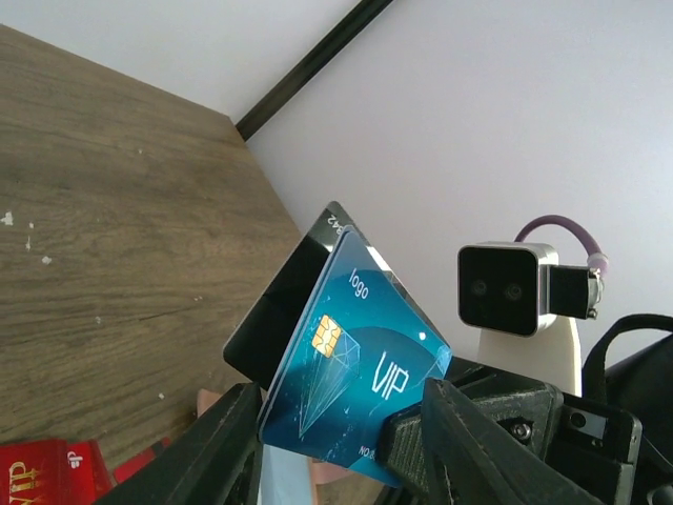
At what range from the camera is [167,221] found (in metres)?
0.506

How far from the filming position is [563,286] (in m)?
0.187

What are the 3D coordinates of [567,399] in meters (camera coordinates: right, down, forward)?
(0.100, 0.063, 0.181)

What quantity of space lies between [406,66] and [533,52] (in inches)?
8.59

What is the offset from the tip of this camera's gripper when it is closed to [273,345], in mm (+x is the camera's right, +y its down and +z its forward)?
(-18, -11, 14)

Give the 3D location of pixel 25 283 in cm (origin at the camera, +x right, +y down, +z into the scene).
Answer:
(-25.1, 2.2, 32.4)

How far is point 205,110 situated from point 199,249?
15.12 inches

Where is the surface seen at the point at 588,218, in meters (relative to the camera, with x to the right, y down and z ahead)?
(0.394, -0.060, 0.650)

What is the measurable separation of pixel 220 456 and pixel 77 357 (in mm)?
319

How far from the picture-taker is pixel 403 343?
140mm

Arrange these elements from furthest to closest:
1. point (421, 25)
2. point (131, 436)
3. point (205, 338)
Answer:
point (421, 25) > point (205, 338) > point (131, 436)

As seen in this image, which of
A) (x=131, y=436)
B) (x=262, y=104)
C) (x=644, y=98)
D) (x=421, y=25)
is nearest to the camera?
(x=131, y=436)

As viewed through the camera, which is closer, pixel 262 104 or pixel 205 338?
pixel 205 338

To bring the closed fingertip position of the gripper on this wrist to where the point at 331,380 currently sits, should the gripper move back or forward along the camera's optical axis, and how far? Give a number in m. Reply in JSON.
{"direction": "forward", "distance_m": 0.025}

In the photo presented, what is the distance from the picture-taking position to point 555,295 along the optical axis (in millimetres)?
189

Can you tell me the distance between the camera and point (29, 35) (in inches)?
20.06

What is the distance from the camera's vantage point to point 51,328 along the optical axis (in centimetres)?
31.9

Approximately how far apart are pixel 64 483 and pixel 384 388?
24.7 cm

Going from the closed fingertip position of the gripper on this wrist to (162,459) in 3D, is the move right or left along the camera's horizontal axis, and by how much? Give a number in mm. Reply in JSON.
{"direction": "left", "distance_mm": 27}

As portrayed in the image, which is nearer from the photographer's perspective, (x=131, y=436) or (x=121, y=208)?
(x=131, y=436)

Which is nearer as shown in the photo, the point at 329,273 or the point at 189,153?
the point at 329,273

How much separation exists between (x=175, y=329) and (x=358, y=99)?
0.585m

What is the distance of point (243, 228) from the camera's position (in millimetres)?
638

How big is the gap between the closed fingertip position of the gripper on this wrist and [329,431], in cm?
3.2

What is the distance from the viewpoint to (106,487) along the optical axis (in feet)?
0.924

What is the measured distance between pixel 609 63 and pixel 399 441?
733mm

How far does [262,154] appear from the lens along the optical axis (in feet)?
2.944
